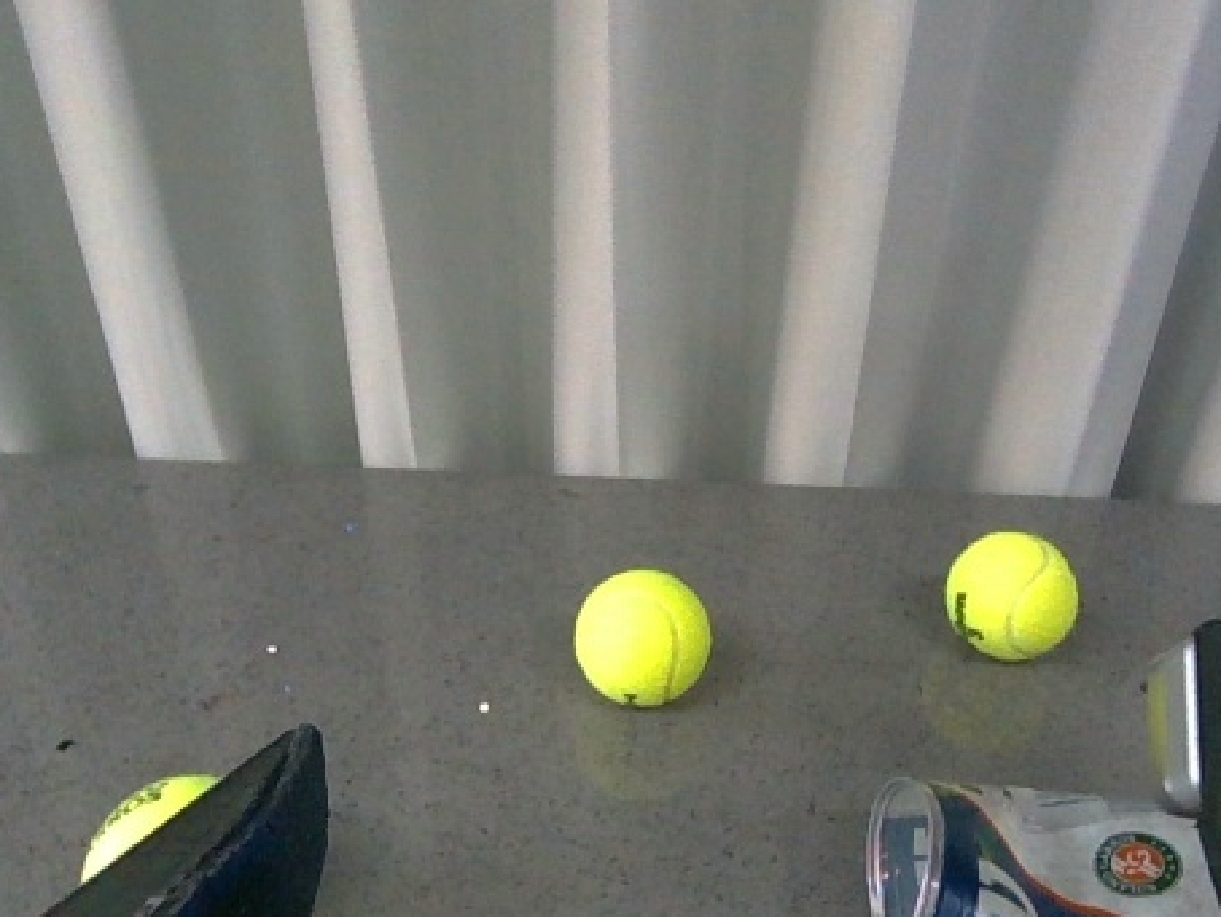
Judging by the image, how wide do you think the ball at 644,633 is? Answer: around 66 millimeters
